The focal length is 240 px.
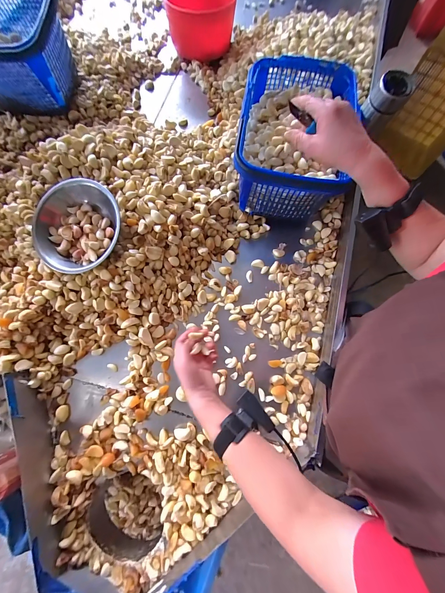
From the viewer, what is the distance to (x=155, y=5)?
73.9 cm

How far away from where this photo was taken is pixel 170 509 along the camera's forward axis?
454mm

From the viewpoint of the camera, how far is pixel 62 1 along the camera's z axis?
2.512 ft

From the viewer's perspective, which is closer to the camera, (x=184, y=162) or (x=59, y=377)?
(x=59, y=377)

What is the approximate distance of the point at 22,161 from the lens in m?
0.534

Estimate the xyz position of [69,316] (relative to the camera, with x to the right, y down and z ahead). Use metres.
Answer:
(-0.330, 0.042, 0.523)

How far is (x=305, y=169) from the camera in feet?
1.617

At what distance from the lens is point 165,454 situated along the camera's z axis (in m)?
0.470

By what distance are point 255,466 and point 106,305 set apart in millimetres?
403

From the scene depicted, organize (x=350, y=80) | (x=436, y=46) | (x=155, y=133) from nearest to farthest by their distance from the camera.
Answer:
(x=350, y=80), (x=155, y=133), (x=436, y=46)

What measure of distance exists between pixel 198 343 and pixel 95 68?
32.32 inches

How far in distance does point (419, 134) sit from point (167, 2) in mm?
1433

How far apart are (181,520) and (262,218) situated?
655 millimetres

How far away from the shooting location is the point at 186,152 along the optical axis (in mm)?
612

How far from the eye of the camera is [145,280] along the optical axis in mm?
526

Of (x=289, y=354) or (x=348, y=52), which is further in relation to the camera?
(x=348, y=52)

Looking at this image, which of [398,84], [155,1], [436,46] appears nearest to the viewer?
[398,84]

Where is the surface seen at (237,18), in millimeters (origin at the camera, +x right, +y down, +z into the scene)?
(45, -836, 730)

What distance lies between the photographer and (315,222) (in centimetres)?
60.0

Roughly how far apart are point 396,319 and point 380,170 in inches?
8.47

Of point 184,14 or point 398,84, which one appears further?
point 184,14

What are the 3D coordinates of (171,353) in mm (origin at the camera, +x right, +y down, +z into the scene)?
(-109, 123, 525)

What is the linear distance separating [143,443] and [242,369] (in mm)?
249
